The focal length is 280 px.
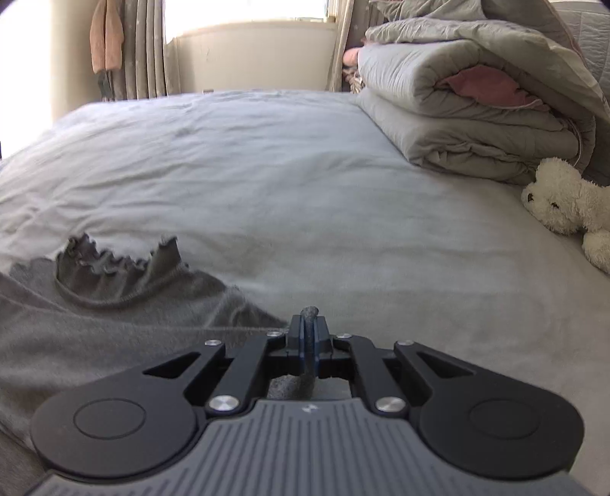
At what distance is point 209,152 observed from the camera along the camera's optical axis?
0.439 metres

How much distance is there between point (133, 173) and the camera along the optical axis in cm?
37.5

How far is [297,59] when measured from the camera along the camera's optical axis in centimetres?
178.6

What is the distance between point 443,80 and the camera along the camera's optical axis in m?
0.361

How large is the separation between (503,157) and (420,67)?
0.224 m

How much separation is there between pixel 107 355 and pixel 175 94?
92.86 inches

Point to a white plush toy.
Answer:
[564, 202]

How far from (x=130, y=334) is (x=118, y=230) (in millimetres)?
152

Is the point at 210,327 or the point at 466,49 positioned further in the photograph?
the point at 466,49

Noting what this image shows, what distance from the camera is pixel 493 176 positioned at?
421 millimetres

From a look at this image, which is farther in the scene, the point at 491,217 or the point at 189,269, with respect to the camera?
the point at 491,217

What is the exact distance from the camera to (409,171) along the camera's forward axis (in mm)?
408

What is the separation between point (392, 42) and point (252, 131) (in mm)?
498

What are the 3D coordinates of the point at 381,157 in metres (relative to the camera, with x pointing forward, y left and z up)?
(0.441, -0.124, 0.159)

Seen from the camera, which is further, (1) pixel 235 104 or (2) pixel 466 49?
(1) pixel 235 104

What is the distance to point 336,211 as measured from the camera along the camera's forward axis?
30.1 centimetres

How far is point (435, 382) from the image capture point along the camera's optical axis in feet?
0.205

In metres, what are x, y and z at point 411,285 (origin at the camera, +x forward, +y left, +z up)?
(0.220, -0.085, -0.026)
